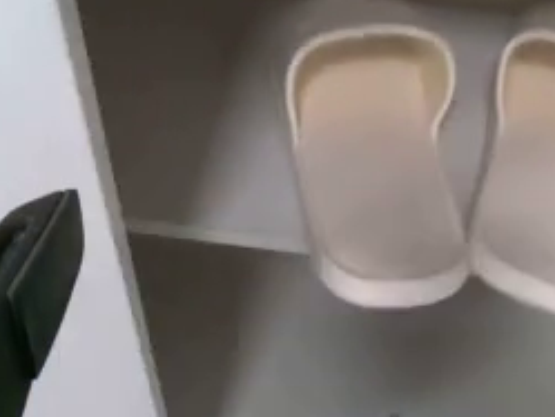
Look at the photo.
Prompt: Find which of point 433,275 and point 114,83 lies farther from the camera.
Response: point 114,83

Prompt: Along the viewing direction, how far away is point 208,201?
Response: 0.354 m

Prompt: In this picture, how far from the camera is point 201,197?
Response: 0.356 m

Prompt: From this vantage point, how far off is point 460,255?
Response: 0.319 m

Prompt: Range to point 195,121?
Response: 0.386 m

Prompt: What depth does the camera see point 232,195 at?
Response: 0.357 m

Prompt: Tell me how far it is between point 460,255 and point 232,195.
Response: 0.113 m

